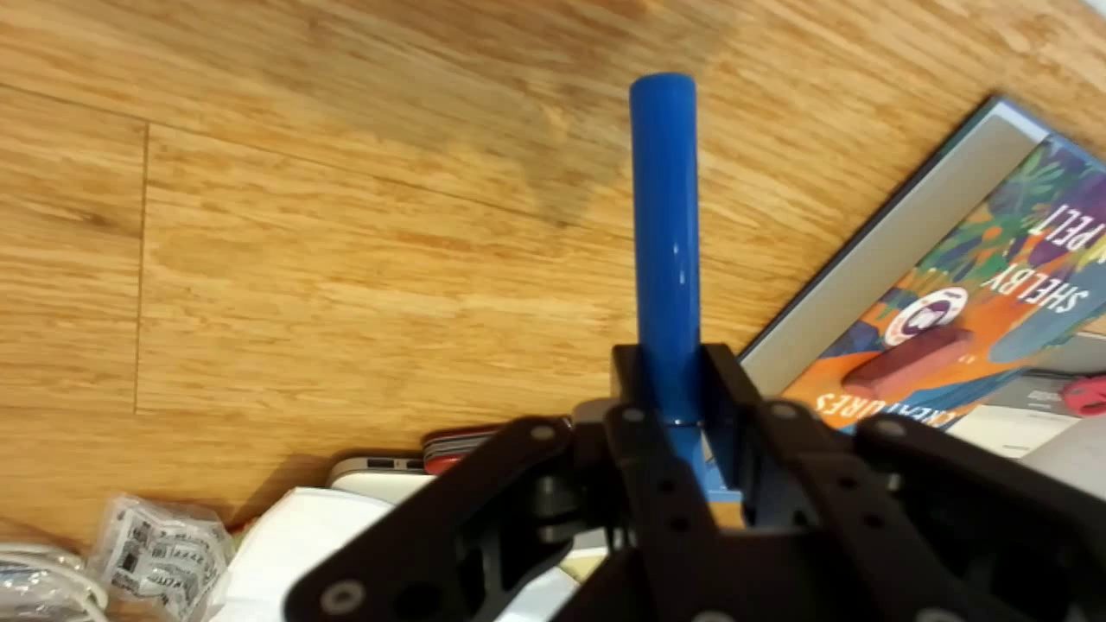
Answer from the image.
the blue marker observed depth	16 centimetres.
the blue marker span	9 centimetres.
